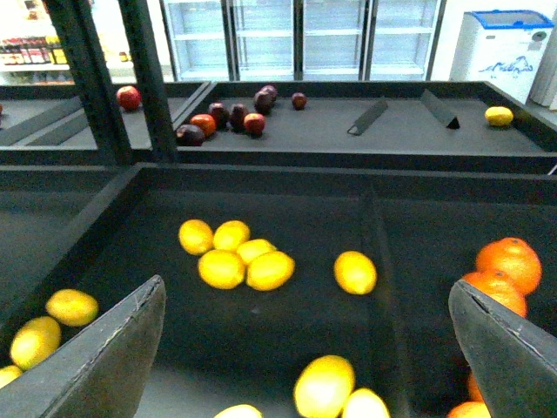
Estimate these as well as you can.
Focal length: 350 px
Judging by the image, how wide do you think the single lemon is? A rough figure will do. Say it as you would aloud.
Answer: seventy-five millimetres
